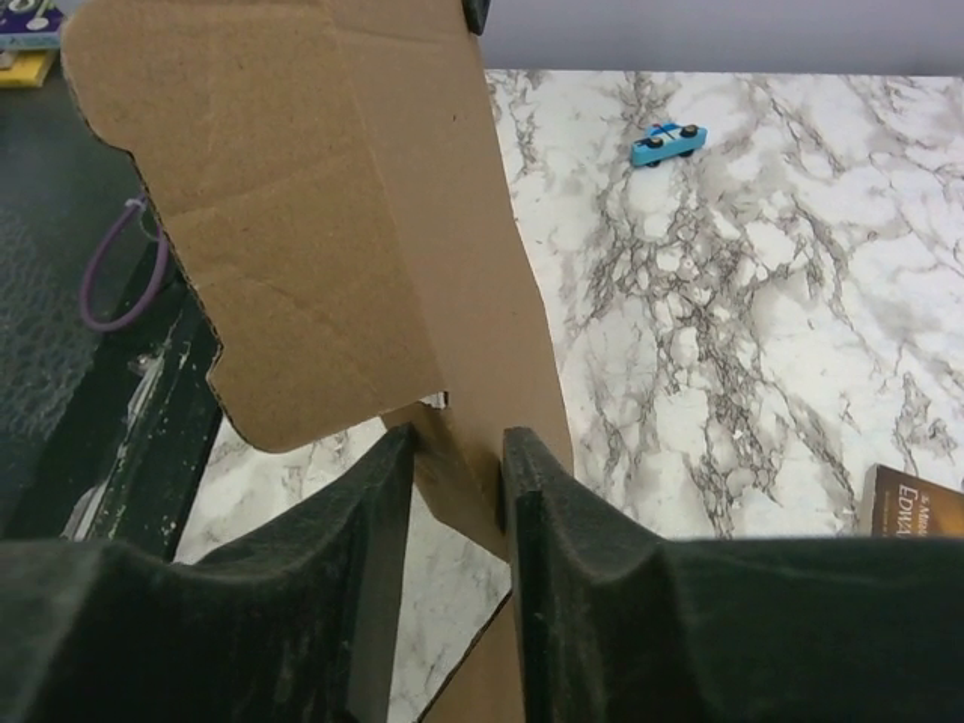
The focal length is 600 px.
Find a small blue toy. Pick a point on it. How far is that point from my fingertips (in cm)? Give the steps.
Where the fingertips would meet: pixel (457, 437), depth ≈ 14.9 cm
Small blue toy: pixel (665, 142), depth ≈ 58.6 cm
Ahead = object depth - fingertip depth = 58.6 - 14.9 = 43.7 cm
Right of the fingertips ≈ 18.6 cm
Down from the fingertips ≈ -23.9 cm
Straight-line distance = √(ahead² + right² + down²) = √(43.7² + 18.6² + (-23.9)²) = 53.2 cm
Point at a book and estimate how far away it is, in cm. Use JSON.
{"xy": [32, 23], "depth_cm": 70.2}
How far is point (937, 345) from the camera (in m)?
0.47
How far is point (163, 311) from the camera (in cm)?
52.4
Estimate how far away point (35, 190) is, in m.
0.62
